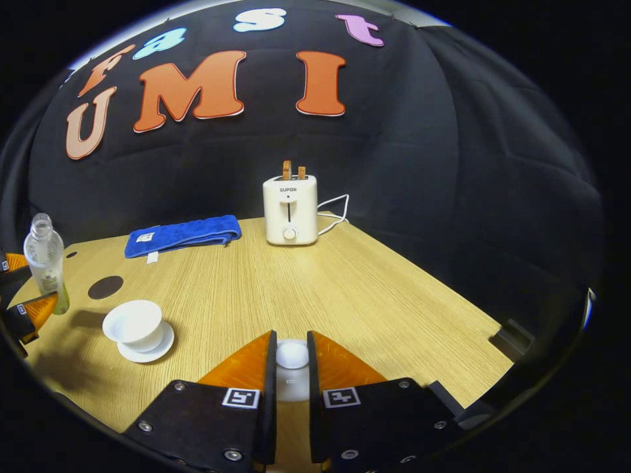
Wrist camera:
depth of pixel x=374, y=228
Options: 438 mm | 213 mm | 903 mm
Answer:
903 mm
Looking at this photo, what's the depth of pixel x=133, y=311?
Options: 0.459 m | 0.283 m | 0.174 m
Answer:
0.174 m
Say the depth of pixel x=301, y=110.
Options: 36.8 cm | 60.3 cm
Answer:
60.3 cm
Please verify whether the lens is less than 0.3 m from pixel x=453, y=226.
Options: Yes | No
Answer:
No
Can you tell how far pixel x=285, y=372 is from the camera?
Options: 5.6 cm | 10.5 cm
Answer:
10.5 cm
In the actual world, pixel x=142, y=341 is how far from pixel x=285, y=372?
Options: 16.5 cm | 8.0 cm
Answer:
16.5 cm
